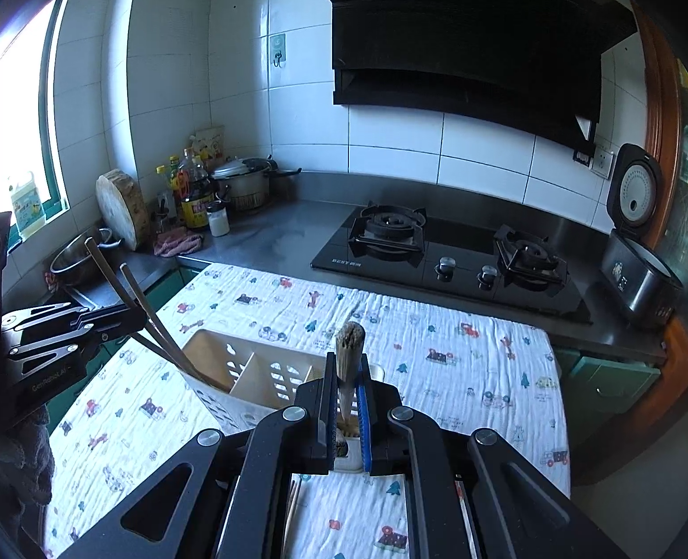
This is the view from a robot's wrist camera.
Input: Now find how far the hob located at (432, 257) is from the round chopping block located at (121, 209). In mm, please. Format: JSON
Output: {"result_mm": 949}
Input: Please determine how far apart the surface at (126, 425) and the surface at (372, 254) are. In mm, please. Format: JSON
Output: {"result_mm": 654}
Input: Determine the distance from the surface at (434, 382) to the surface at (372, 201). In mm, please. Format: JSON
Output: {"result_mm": 759}
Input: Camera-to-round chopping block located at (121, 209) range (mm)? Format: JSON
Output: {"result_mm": 626}
